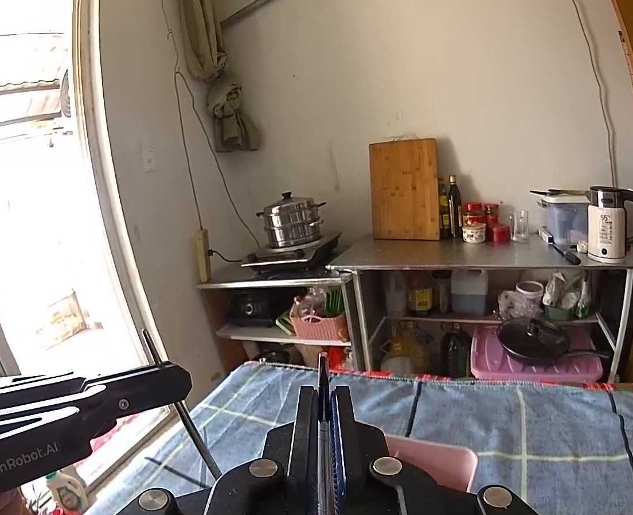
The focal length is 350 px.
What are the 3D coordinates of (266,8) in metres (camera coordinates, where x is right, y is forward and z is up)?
(-0.262, 1.539, 1.354)

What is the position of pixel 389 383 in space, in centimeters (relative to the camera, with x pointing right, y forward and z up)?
(12.4, 55.9, -20.9)

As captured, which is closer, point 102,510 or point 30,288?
point 102,510

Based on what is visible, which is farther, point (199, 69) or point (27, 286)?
point (27, 286)

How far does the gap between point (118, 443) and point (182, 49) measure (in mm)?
1911

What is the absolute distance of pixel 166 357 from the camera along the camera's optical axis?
138.1 cm

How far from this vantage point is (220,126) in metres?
1.693

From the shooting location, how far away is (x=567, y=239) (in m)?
1.089

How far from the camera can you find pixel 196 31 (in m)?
1.399

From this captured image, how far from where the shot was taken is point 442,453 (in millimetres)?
242

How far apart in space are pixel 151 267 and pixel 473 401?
50.35 inches

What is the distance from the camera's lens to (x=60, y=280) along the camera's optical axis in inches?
122.57

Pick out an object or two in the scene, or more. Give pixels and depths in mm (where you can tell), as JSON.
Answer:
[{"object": "pink holder", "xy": [442, 460], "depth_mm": 241}, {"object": "window", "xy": [8, 182]}]

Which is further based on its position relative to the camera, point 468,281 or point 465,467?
point 468,281

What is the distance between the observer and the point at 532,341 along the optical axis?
3.563ft

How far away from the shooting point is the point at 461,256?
1.184 meters

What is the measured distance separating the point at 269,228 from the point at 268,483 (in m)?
1.463

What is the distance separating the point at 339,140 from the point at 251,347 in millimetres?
1103
